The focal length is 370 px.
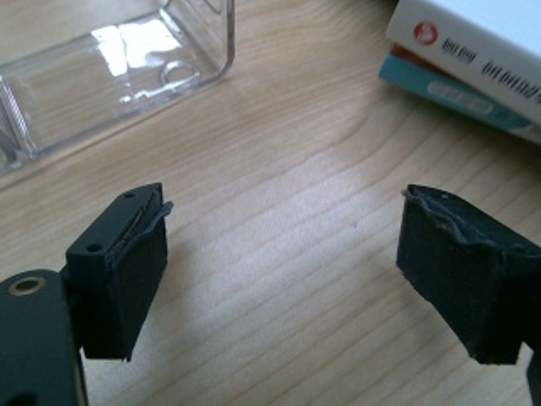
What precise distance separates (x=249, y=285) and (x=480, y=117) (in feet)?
0.298

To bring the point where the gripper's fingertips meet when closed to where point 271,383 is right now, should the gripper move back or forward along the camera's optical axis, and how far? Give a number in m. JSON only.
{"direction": "back", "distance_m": 0.019}

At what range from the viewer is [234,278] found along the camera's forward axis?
0.106m

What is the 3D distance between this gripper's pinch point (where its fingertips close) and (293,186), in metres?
0.015

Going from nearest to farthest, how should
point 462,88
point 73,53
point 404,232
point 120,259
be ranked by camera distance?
1. point 120,259
2. point 404,232
3. point 462,88
4. point 73,53

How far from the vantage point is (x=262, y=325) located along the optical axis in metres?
0.101

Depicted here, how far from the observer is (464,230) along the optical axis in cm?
7.5

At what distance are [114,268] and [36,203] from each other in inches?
2.72

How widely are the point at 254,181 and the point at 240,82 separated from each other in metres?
0.043

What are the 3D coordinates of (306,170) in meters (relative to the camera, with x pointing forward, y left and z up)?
(0.123, -0.012, 0.011)

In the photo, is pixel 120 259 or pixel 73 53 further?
pixel 73 53

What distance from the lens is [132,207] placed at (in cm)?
7.9

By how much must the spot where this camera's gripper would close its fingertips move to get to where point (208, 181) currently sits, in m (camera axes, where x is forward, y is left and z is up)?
(0.005, 0.022, 0.014)

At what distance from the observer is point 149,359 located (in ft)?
0.314

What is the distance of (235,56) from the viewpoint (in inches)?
5.66

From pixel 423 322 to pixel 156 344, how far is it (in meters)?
0.074

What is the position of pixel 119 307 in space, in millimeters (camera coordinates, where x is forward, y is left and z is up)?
(65, 28, -19)

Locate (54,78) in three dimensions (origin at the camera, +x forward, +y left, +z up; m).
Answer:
(0.134, 0.082, 0.048)

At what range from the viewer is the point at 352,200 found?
0.392 ft

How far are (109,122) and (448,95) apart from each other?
0.114 meters

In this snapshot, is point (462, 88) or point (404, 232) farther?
point (462, 88)

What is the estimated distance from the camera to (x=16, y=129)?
12.4 cm

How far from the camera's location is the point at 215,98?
134 millimetres

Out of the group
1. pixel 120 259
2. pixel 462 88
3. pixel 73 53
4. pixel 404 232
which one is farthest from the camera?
pixel 73 53

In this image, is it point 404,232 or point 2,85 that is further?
point 2,85

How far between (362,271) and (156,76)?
10.2 cm

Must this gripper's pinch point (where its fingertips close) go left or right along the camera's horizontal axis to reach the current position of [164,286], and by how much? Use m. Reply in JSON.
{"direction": "left", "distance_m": 0.033}
